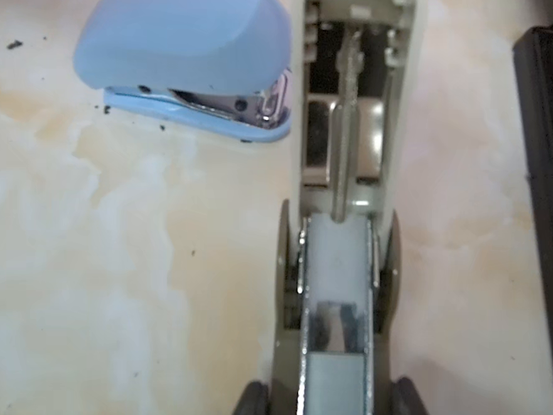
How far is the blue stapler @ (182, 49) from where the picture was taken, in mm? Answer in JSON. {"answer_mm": 99}
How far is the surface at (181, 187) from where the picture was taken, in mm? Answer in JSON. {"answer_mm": 126}
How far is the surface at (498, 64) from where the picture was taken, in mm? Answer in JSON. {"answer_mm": 137}
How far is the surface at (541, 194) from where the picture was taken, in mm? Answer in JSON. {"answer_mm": 116}
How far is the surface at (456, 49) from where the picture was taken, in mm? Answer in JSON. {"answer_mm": 140}
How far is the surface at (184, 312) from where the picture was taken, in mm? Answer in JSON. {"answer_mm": 113}
